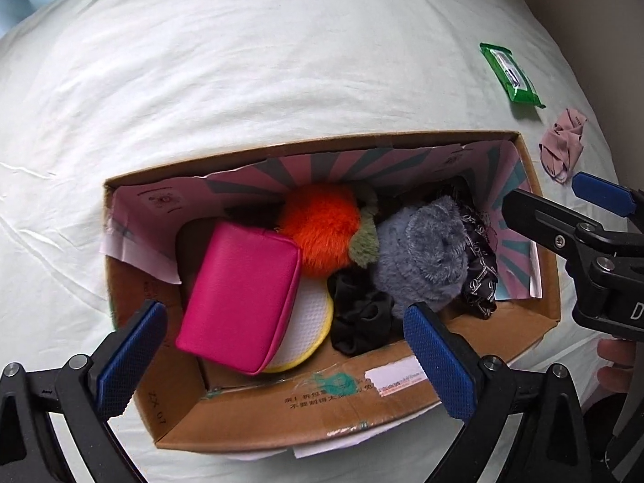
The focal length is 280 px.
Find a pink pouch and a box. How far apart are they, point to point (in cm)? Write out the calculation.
Pink pouch: at (242, 298), depth ~ 17.3 cm
Box: at (194, 406), depth ~ 17.2 cm
Gap in the image plane ~ 10.0 cm
Depth gap = 17.3 - 17.2 = 0.1 cm
Total distance = sqrt(gap in the image plane**2 + depth gap**2) = sqrt(10.0**2 + 0.1**2) = 10.0 cm
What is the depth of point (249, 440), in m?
0.12
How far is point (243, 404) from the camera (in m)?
0.17
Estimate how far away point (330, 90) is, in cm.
26.3
